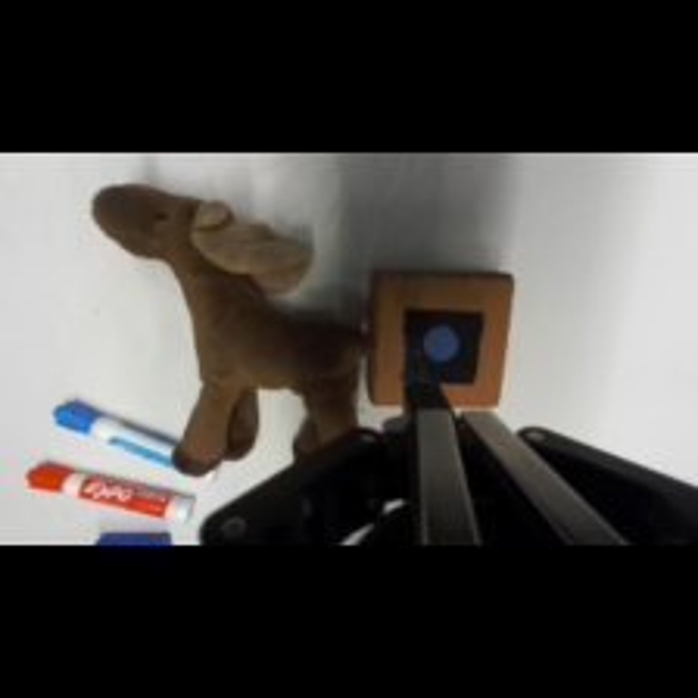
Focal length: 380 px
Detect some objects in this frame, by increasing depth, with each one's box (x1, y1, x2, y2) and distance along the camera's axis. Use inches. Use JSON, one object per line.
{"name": "brown moose plush toy", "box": [93, 187, 371, 477], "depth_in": 8.8}
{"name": "brown wooden block", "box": [368, 271, 514, 408], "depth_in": 9.1}
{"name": "dark blue object", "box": [424, 327, 461, 361], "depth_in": 9.4}
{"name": "blue marker", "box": [53, 402, 178, 471], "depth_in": 10.7}
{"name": "dark blue object", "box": [53, 402, 103, 433], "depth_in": 10.8}
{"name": "red marker", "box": [28, 464, 193, 524], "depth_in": 11.3}

